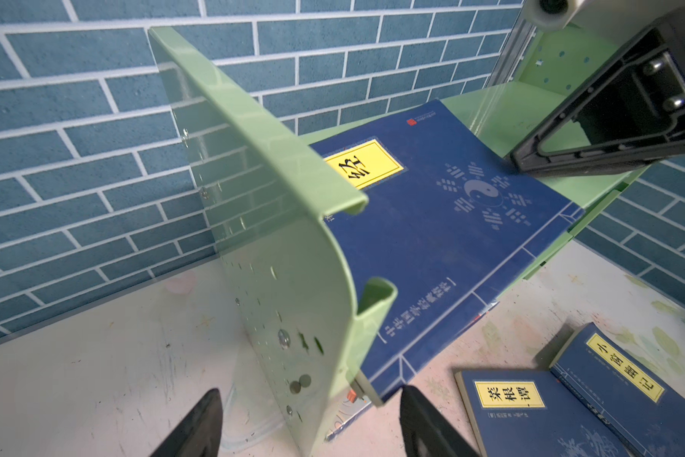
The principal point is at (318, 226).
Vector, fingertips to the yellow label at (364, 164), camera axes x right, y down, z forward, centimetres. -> (3.5, -10.2, 7.0)
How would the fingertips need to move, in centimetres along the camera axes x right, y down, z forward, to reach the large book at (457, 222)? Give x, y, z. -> (8.3, -6.5, 4.8)
